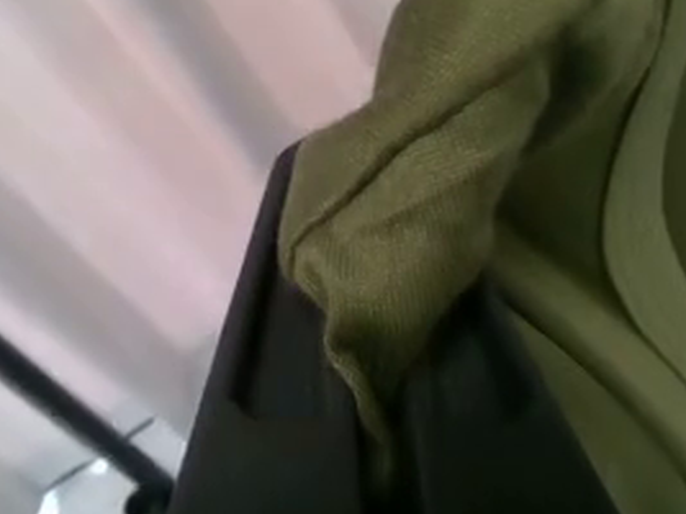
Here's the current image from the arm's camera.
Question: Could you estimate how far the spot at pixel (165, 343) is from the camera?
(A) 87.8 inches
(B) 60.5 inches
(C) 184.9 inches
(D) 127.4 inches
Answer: (B)

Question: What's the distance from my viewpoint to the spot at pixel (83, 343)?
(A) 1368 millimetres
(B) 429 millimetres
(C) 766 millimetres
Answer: (A)

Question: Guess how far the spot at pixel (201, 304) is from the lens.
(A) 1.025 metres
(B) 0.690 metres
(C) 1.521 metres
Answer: (C)

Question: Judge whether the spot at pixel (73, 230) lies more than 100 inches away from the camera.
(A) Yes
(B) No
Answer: (B)

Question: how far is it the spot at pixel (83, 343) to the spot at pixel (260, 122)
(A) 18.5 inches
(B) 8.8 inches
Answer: (A)

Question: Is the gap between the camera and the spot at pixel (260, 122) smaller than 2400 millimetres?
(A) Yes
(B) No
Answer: (A)

